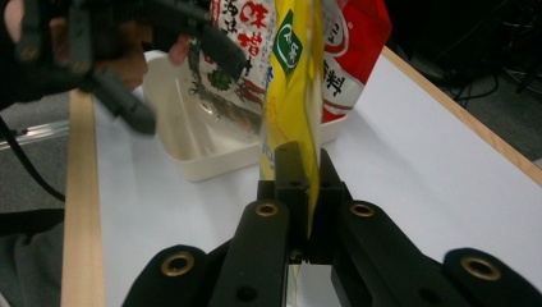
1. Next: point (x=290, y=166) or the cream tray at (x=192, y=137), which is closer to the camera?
point (x=290, y=166)
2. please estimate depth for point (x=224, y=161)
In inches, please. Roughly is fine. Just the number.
12
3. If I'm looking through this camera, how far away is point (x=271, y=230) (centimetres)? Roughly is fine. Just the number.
6
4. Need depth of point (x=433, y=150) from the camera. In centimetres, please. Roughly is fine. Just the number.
37
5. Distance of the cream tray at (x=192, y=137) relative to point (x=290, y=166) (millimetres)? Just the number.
302
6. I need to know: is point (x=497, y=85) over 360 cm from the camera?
no
